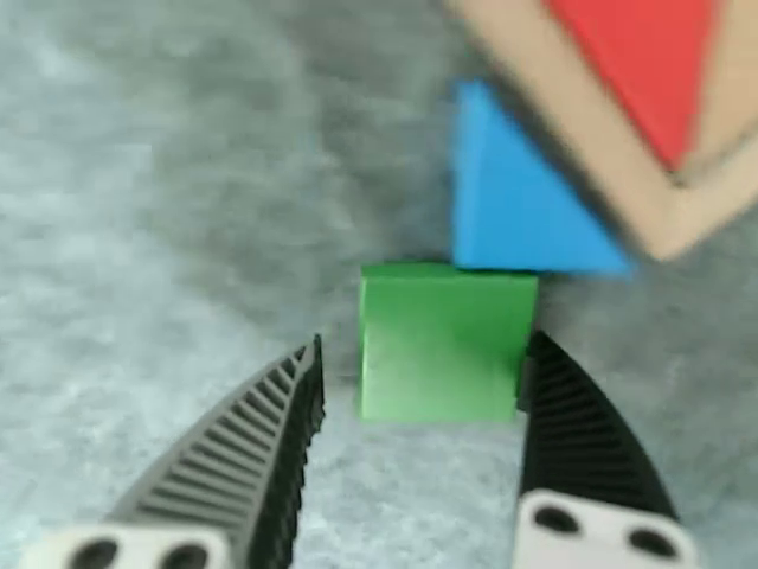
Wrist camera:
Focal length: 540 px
<question>Does the width of the green square at (445, 331) fall short of 7cm?
A) No
B) Yes</question>
<answer>B</answer>
<question>in the photo, does the blue triangle at (522, 219) have to go down or up to get to the green square at (445, 331)?
A) down
B) up</question>
<answer>A</answer>
<question>right or left: to end up in the horizontal centre of the frame, which way does the blue triangle at (522, 219) move?
A) right
B) left</question>
<answer>B</answer>
